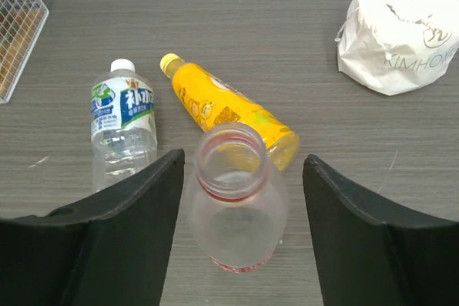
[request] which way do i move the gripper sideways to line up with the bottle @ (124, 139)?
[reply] Left
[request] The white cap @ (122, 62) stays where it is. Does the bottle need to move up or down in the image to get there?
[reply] Up
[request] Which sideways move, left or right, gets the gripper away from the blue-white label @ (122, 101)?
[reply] Right
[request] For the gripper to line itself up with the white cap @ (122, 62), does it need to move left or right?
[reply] Left
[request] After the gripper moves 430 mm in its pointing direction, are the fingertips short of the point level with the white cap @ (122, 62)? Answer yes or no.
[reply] No
